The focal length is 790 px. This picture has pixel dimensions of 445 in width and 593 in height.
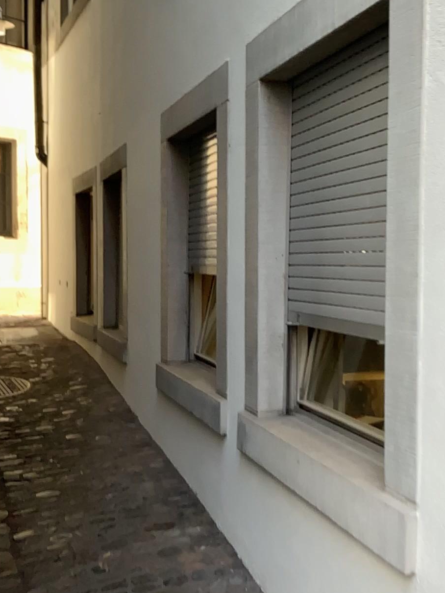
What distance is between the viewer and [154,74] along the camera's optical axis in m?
4.30

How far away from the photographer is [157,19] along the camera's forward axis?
4.23 m

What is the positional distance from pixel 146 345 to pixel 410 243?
9.56 ft

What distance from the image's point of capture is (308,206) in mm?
2509

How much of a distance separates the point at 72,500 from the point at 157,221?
1.50 metres

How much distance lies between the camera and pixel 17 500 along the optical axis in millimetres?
3508

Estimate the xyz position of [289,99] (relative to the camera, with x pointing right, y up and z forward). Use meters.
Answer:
(0.23, 0.67, 2.66)

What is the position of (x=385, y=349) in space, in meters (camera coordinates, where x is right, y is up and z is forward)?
(0.38, -0.12, 1.81)

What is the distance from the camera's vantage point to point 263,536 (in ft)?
8.78

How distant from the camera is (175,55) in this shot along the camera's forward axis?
151 inches

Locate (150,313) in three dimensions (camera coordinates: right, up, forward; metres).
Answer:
(-0.40, -0.09, 4.38)

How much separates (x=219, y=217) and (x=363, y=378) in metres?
1.07

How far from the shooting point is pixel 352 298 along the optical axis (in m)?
2.23

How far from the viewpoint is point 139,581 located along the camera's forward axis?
9.04 ft

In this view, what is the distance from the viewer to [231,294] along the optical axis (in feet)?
9.76

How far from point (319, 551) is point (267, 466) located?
457 mm

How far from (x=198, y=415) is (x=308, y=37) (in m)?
1.84
